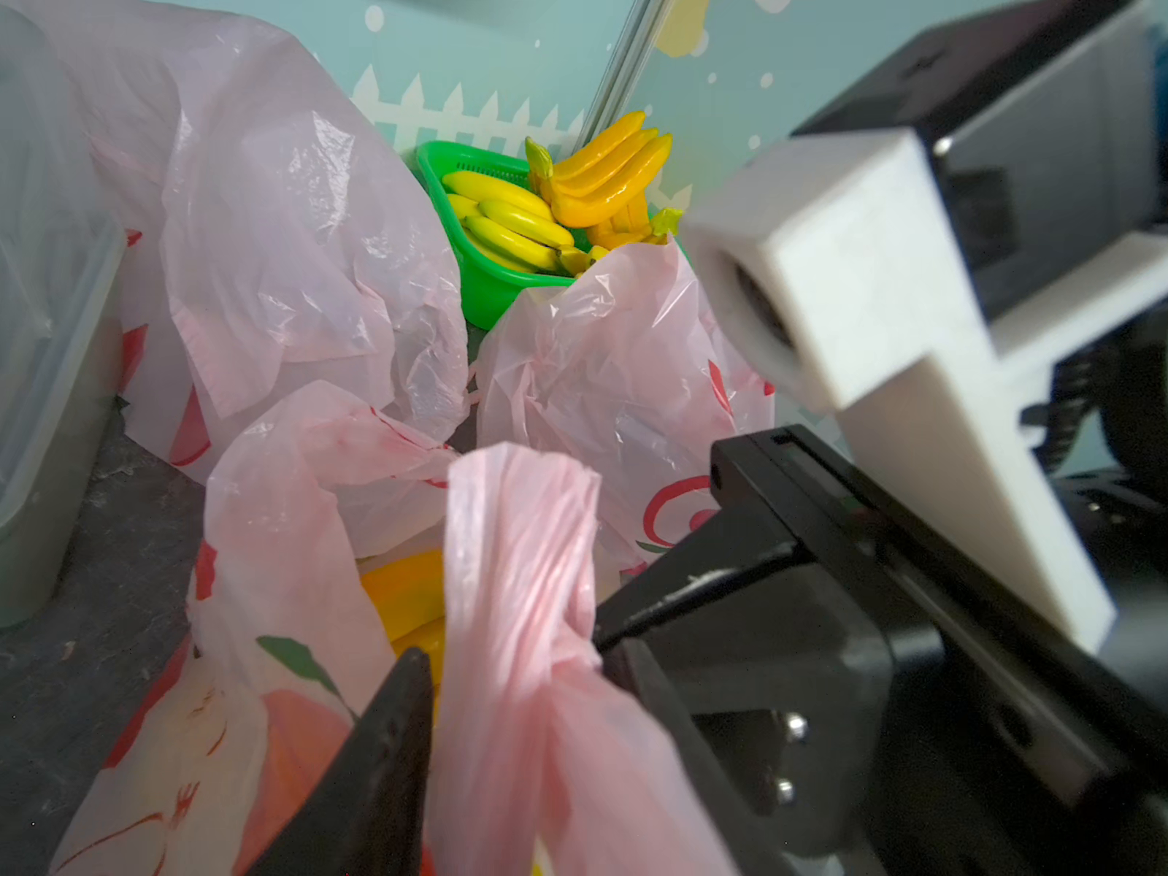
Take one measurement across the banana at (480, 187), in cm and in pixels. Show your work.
Actual span: about 13.3 cm
Edge pixels: (443, 177), (547, 207)
Span in the image = sqrt((547 - 443)^2 + (207 - 177)^2) = 108 px
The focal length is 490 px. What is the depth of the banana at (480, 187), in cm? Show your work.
Depth = focal length * actual span / span in the image = 490 * 13.3 / 108 = 60.3 cm
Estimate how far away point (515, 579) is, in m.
0.081
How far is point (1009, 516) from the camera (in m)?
0.068
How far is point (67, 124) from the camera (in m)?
0.245
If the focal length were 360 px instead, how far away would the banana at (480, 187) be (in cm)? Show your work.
Depth = focal length * actual span / span in the image = 360 * 13.3 / 108 = 44.3 cm
